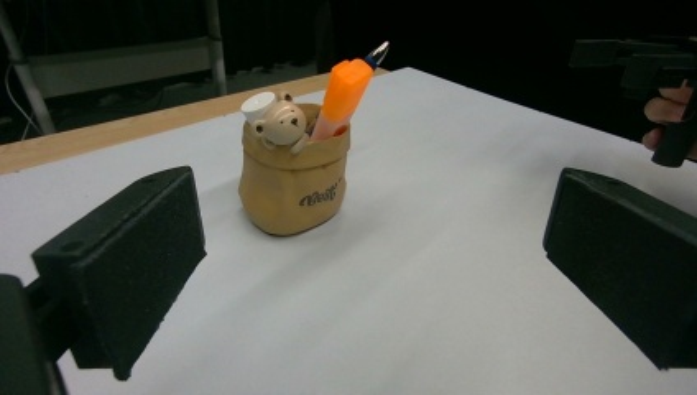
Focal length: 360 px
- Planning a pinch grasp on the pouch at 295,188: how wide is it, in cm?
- 7.4 cm
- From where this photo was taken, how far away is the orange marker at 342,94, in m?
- 0.215 m
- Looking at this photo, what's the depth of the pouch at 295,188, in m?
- 0.248 m
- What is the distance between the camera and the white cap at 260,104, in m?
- 0.234 m
